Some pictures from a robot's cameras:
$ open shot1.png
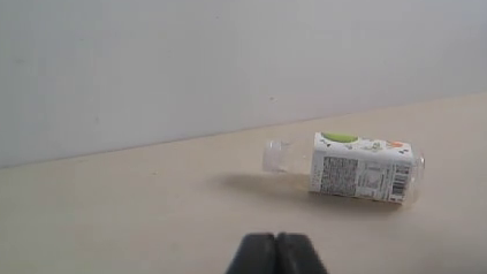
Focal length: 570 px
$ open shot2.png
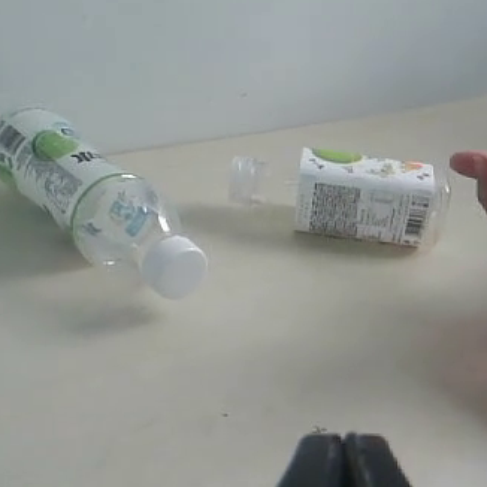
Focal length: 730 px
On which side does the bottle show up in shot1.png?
right
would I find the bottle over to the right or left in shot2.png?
left
